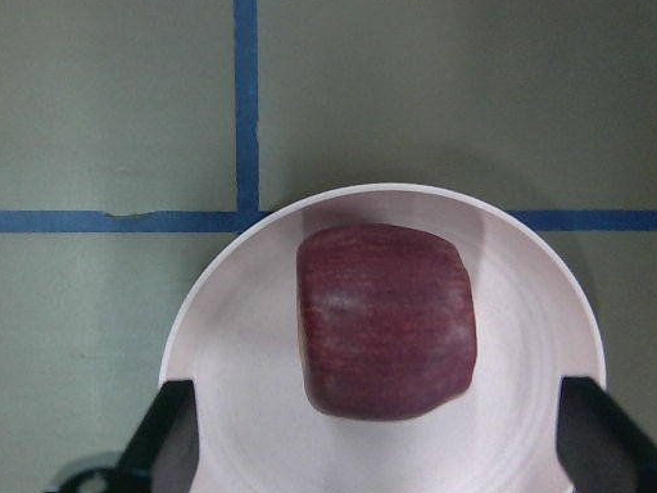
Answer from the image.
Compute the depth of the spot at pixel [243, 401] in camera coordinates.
10.9 inches

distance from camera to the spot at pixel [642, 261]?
10.7 inches

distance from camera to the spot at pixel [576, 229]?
10.5 inches

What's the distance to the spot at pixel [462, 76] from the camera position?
9.8 inches

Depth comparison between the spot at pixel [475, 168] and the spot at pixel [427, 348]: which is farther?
The spot at pixel [475, 168]

